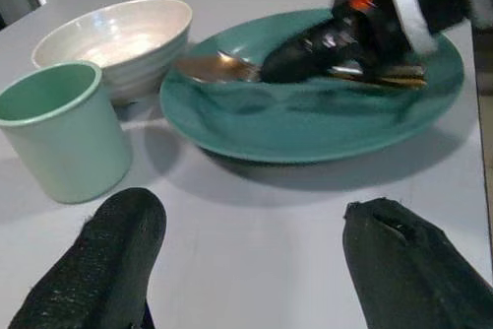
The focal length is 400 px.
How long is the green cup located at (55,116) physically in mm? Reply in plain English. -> Measured end to end, the green cup located at (55,116) is approximately 108 mm.
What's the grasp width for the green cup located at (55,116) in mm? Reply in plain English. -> Width-wise, the green cup located at (55,116) comes in at 72 mm.
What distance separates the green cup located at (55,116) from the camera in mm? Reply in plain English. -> The range from the camera to the green cup located at (55,116) is 253 mm.
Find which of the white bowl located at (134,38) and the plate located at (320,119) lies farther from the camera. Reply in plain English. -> Of the white bowl located at (134,38) and the plate located at (320,119), the one sitting further away is the white bowl.
